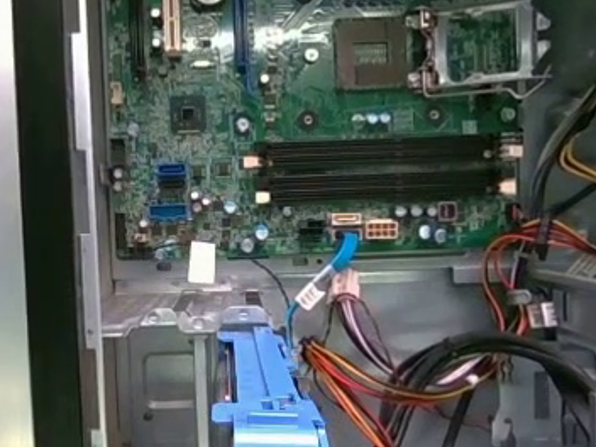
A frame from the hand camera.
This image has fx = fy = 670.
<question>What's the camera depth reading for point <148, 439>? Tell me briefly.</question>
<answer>It's roughly 0.411 m from the lens.</answer>
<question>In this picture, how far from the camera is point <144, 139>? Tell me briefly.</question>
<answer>It's roughly 0.395 m from the lens.</answer>
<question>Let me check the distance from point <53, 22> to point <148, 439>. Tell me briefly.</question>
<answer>They're about 0.272 m apart.</answer>
